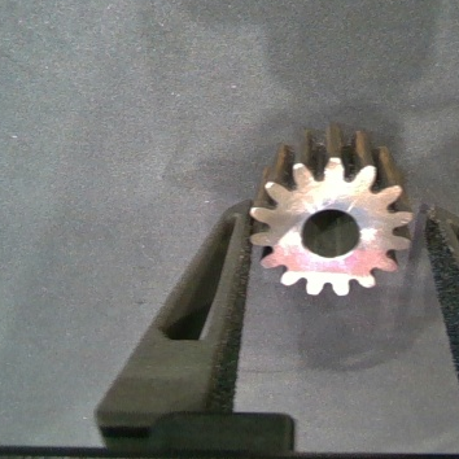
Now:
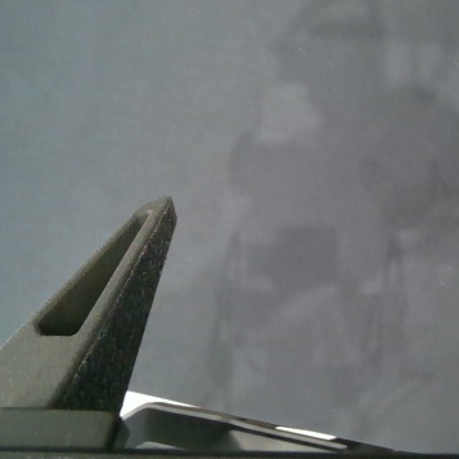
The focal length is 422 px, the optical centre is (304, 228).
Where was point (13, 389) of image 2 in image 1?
on the gripper
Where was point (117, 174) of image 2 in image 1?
out of view
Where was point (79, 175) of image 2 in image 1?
out of view
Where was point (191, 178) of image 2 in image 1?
out of view
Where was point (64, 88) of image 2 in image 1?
out of view
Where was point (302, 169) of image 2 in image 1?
out of view
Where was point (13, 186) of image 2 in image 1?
out of view
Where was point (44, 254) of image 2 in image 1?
out of view
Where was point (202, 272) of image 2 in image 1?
out of view
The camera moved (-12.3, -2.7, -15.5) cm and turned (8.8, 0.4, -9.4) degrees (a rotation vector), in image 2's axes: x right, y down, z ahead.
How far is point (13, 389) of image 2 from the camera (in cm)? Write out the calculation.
In image 1: it moves with the camera, so can't triangulate
Estimated depth ≈ 6.4 cm
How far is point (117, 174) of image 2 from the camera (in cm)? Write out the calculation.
In image 1: out of view, so can't triangulate
Estimated depth ≈ 27.6 cm
